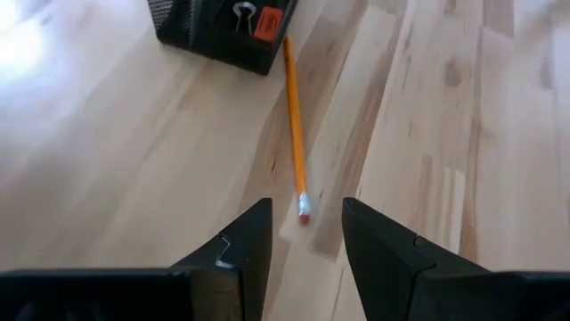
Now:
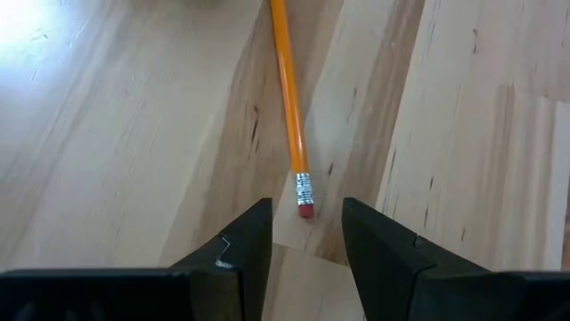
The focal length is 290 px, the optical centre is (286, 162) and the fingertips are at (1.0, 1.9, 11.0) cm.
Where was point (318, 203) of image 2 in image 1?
[312, 216]
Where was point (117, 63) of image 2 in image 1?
[184, 113]
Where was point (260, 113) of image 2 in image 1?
[277, 156]
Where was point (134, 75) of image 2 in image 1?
[196, 123]
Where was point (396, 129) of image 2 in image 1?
[362, 175]
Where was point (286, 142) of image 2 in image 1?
[293, 173]
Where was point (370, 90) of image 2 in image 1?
[347, 150]
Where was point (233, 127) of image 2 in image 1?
[260, 162]
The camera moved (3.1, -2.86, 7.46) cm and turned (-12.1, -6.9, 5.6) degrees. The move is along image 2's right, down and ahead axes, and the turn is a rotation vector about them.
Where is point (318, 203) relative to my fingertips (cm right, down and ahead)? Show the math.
In image 1: (312, 216)
Lens distortion: small
Corrected for the turn = (312, 216) rotated by (12.1, 6.9, -5.6) degrees = (349, 150)
Disparity in y = 150 - 203 = -53 px
Pixels from centre = 150 - 162 = -12 px
Depth = (focal length * move down - pixels from centre * move ahead) / disparity = (290 * (-2.86) - (-12) * 7.46) / (-53) = (-829.4 - (-89.52)) / (-53) = -739.88 / (-53) = 14.0 cm
Right of the camera = (x - centre x) * depth / focal length = (318 - 286) * 14.0 / 290 = 1.5 cm
Down from the camera = (y - centre y) * depth / focal length = (203 - 162) * 14.0 / 290 = 2.0 cm
Offset = (right, down, depth) - fingertips = (1.5, 2.0, 14.0) - (1.0, 1.9, 11.0) = (0.5, 0.1, 3.0) cm
If I closed now, would that point be between the fingertips? no
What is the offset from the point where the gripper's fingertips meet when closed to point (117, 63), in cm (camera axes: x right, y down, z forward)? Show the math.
In image 1: (184, 113)
Lens distortion: small
Corrected for the turn = (184, 113) rotated by (12.1, 6.9, -5.6) degrees = (210, 59)
Disparity in x = 210 - 117 = 93 px
Pixels from centre = 210 - 286 = -76 px
Depth = (focal length * move right - pixels from centre * move ahead) / disparity = (290 * 3.1 - (-76) * 7.46) / 93 = (899 - (-566.96)) / 93 = 1465.96 / 93 = 15.8 cm
Right of the camera ≈ -9.4 cm
Down from the camera ≈ -5.5 cm
Offset = (right, down, depth) - fingertips = (-9.4, -5.5, 15.8) - (1.0, 1.9, 11.0) = (-10.4, -7.4, 4.8) cm
If I closed now, would that point be between the fingertips? no
